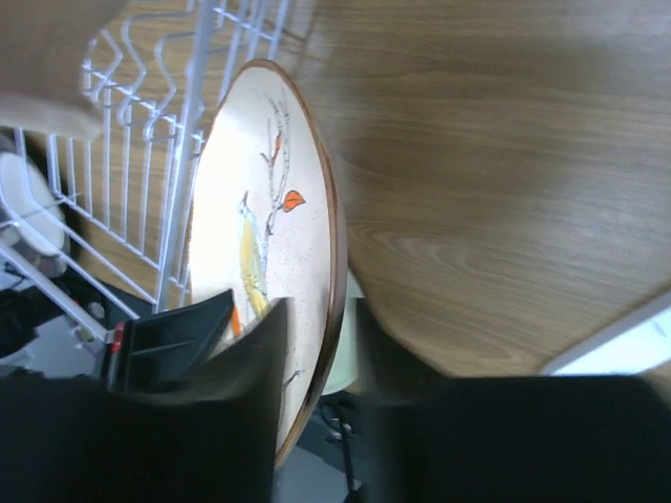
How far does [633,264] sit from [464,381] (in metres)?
0.29

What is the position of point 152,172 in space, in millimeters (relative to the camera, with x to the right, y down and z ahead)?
(-206, -90, 454)

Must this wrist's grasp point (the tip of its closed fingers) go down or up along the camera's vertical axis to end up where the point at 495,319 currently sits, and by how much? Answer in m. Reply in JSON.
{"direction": "down", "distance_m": 0.033}

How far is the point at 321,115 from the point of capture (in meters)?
0.33

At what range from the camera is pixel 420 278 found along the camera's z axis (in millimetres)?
346

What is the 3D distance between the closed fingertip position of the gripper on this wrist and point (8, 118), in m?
0.14

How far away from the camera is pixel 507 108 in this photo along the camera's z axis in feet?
0.87

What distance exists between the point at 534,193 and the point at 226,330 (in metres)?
0.22

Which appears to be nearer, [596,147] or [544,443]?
[544,443]

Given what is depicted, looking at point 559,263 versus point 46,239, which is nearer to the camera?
point 559,263

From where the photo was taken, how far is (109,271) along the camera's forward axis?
58.6 cm

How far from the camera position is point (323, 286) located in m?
0.14

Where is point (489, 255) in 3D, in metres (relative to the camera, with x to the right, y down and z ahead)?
(0.114, 0.001, 0.310)

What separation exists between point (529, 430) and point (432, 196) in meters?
0.29

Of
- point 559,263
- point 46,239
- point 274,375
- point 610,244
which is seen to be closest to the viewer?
point 274,375

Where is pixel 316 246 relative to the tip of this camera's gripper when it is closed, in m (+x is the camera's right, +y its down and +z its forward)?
(-0.002, -0.022, 0.004)

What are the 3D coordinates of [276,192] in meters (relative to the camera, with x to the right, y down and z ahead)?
(-0.030, -0.030, 0.198)

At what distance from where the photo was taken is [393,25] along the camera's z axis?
28.0 cm

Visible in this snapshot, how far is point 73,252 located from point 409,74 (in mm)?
547

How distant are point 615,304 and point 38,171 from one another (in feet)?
2.22

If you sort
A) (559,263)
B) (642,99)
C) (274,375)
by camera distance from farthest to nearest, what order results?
(559,263) > (642,99) > (274,375)

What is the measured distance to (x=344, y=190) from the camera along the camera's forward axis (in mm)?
349

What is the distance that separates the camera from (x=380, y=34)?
0.29 m

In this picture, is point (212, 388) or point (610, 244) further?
point (610, 244)

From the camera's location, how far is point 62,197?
0.54m

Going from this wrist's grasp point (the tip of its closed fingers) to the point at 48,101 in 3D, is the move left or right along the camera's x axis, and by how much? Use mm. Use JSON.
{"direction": "left", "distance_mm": 115}

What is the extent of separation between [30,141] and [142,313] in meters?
0.27
